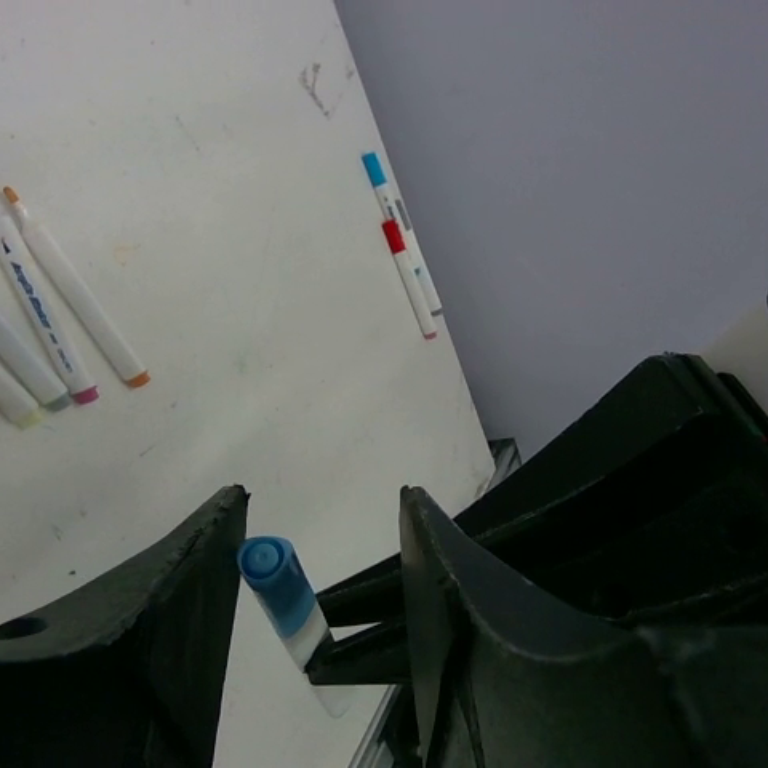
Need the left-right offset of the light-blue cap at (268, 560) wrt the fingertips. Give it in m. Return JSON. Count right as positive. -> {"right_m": -0.012}
